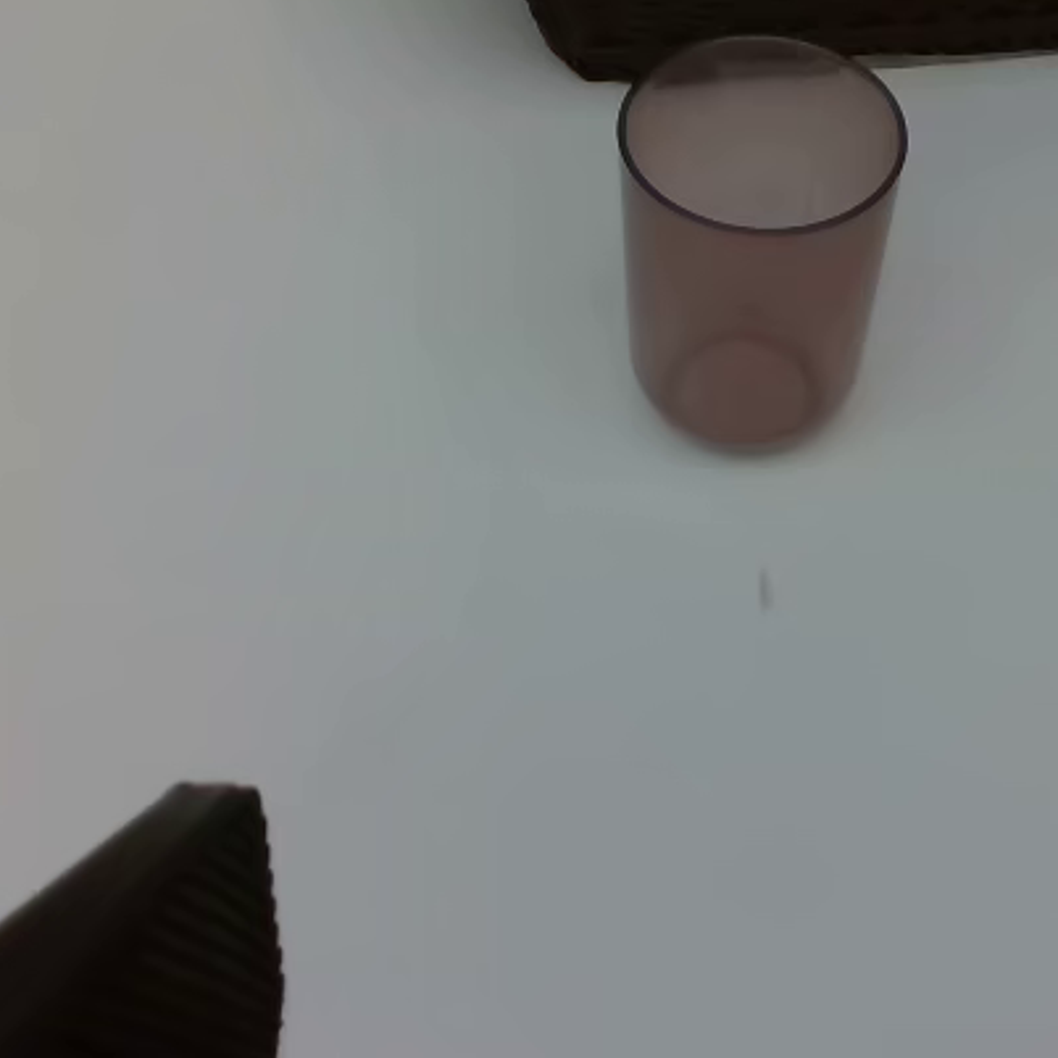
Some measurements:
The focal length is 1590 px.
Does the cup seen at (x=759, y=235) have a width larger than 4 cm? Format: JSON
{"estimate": true}
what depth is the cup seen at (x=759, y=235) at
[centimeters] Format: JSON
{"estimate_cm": 35.1}
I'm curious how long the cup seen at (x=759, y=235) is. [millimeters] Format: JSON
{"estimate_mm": 108}
